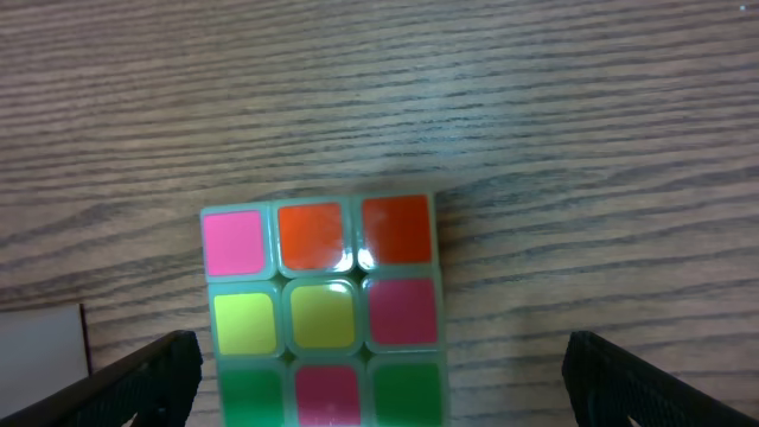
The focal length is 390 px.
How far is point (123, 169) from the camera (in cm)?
15.2
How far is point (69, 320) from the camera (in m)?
0.15
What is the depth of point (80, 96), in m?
0.15
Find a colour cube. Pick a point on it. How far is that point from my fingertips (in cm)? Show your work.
Where the fingertips would meet: pixel (375, 353), depth: about 9.5 cm
Colour cube: pixel (325, 286), depth: about 8.7 cm
Forward = object depth - fingertip depth = 8.7 - 9.5 = -0.8 cm
Right of the fingertips: about -1.1 cm
Down from the fingertips: about -1.8 cm
Distance = sqrt(forward^2 + right^2 + down^2) = sqrt((-0.8)^2 + (-1.1)^2 + (-1.8)^2) = 2.3 cm
